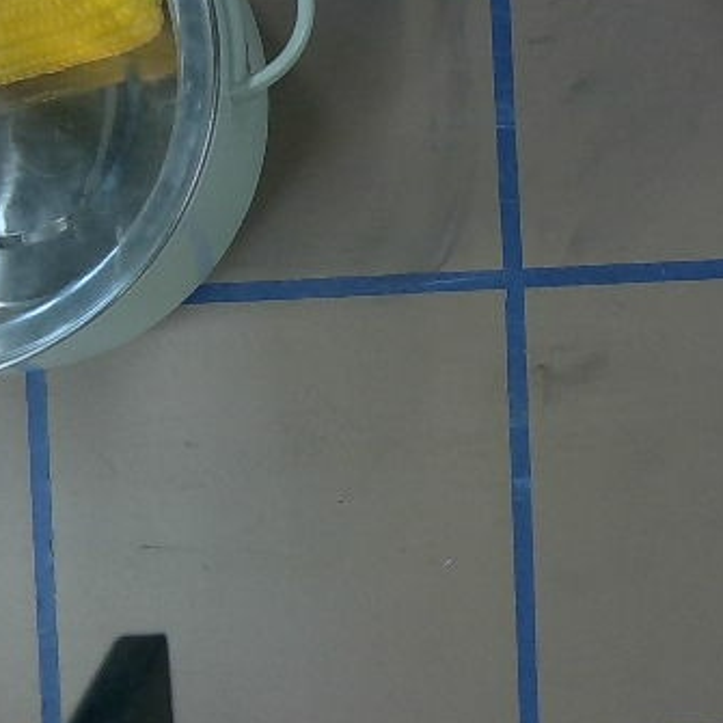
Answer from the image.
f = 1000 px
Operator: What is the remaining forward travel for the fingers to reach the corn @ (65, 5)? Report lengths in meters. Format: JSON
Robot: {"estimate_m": 0.262}
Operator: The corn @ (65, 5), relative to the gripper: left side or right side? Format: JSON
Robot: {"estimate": "left"}
